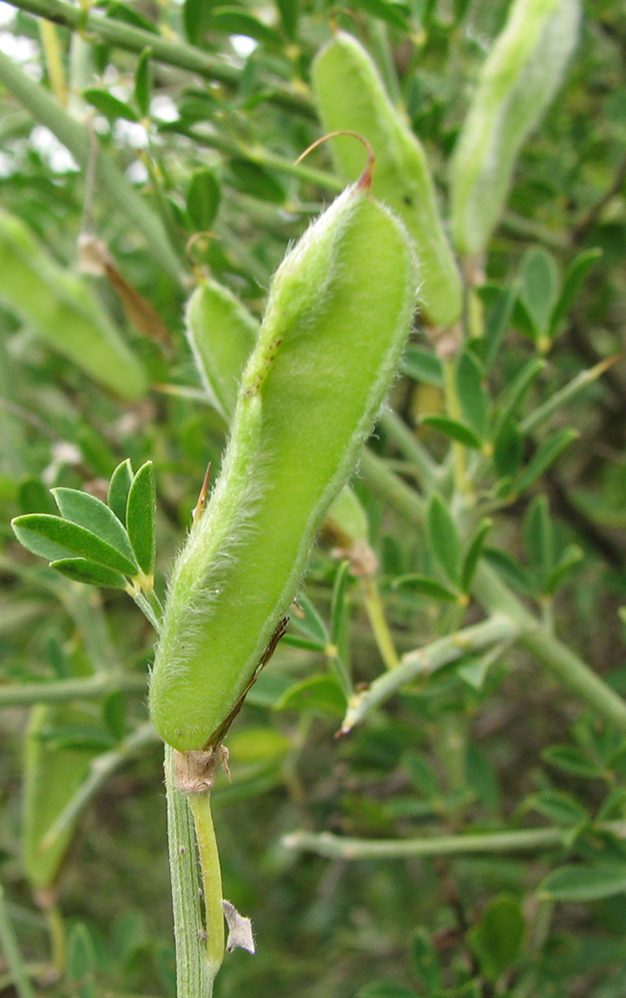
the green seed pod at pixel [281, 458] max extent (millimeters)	32
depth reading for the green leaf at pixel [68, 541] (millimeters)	76
